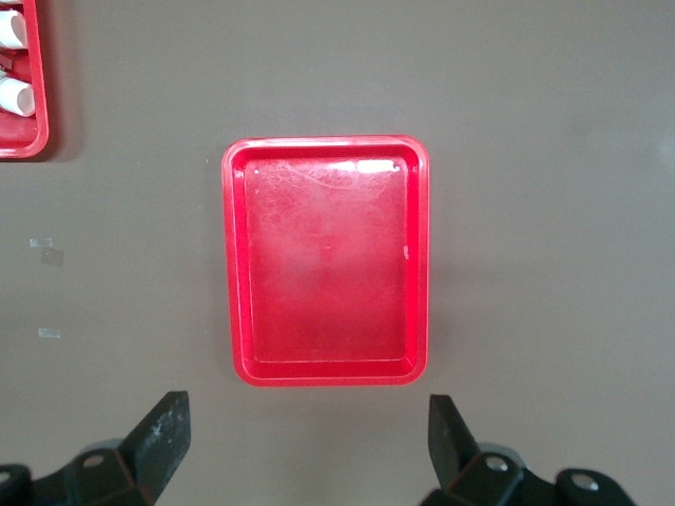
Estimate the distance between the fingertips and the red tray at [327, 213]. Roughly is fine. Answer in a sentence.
Right now, the red tray at [327, 213] is 41 cm from the gripper tips.
